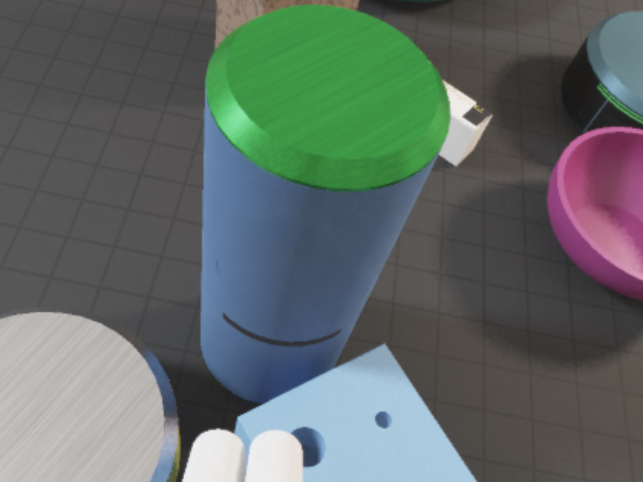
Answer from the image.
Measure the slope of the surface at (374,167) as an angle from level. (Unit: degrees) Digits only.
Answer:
45
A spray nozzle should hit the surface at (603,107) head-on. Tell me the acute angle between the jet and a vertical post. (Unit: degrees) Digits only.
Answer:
90
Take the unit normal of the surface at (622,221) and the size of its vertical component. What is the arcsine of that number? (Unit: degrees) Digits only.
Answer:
90
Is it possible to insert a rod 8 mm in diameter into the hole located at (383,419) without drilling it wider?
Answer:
no
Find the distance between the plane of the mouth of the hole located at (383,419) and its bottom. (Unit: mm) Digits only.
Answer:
4
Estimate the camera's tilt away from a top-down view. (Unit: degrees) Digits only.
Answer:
35
